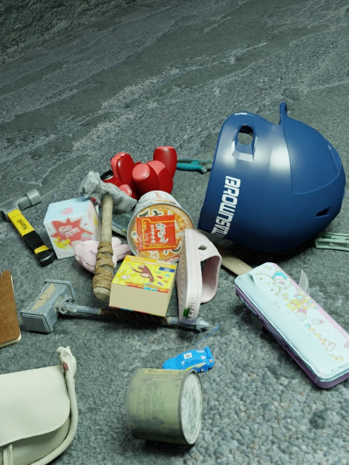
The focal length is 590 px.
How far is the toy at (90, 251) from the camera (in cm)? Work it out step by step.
Edge pixels: (75, 259), (129, 246)
Physical span across the line of sight: about 10.5 cm
Span in pixels = sqrt((129 - 75)^2 + (259 - 246)^2) = 56 px
Depth = focal length * physical span / span in pixels = 590 * 10.5 / 56 = 110.6 cm
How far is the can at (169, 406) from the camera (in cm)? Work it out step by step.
Edge pixels: (163, 368), (163, 442)
Physical span across the line of sight: about 9.3 cm
Span in pixels = 442 - 368 = 74 px
Depth = focal length * physical span / span in pixels = 590 * 9.3 / 74 = 74.1 cm
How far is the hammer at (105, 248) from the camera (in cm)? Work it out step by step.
Edge pixels: (125, 192), (95, 296)
Physical span across the line of sight: about 19.9 cm
Span in pixels = sqrt((125 - 95)^2 + (296 - 192)^2) = 108 px
Depth = focal length * physical span / span in pixels = 590 * 19.9 / 108 = 108.7 cm
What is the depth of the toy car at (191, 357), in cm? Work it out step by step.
Edge pixels: (162, 368), (212, 355)
Physical span across the line of sight: about 7.3 cm
Span in pixels = sqrt((212 - 162)^2 + (368 - 355)^2) = 52 px
Depth = focal length * physical span / span in pixels = 590 * 7.3 / 52 = 82.8 cm
